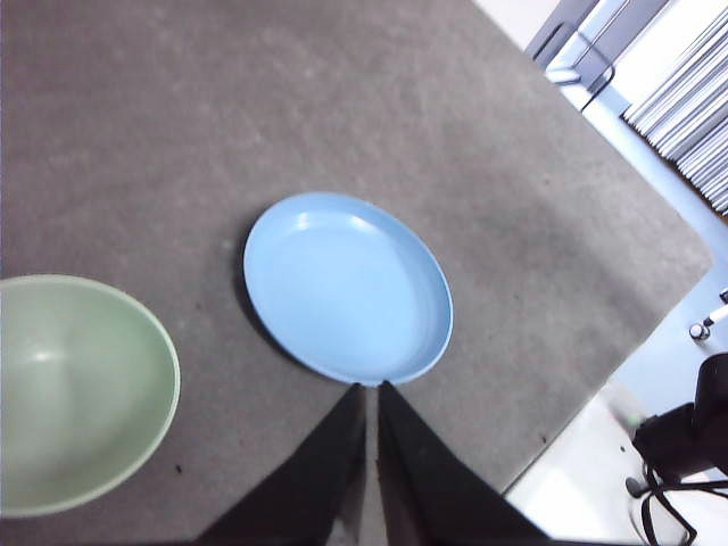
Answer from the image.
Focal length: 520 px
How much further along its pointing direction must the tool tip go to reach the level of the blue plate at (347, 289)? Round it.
Approx. 33 cm.
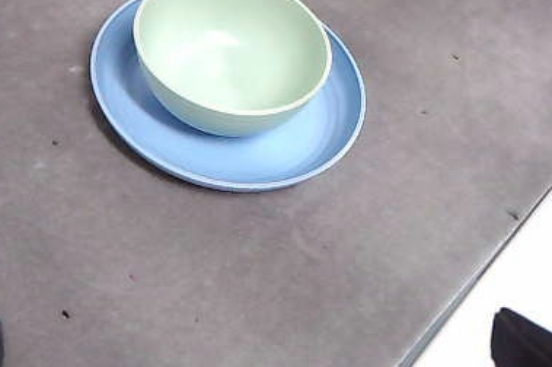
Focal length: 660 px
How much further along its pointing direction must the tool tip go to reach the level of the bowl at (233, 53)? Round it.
Approx. 41 cm.
